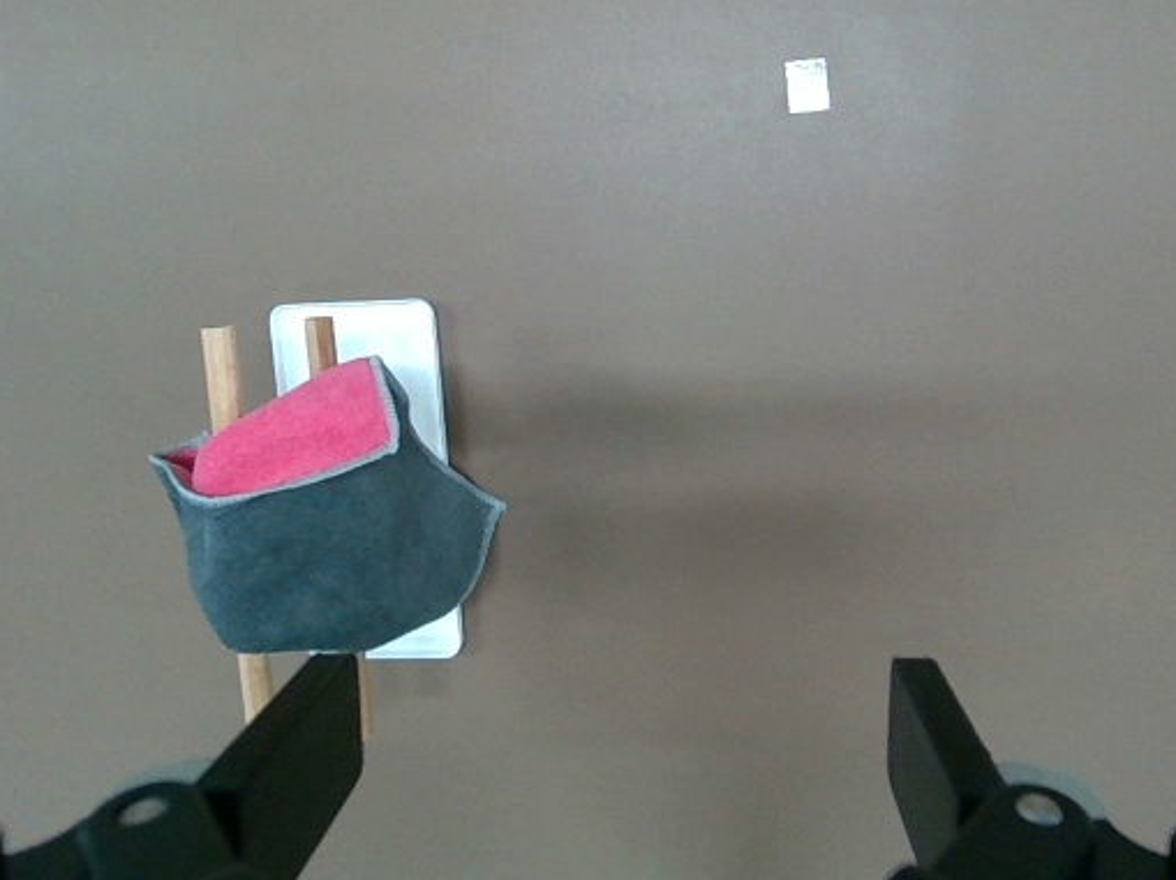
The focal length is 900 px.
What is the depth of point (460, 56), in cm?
54.8
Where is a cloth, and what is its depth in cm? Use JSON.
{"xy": [333, 534], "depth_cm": 46.9}
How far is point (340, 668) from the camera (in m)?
0.143
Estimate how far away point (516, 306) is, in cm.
56.7
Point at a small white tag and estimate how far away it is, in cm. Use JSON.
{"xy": [805, 72], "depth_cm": 53.8}
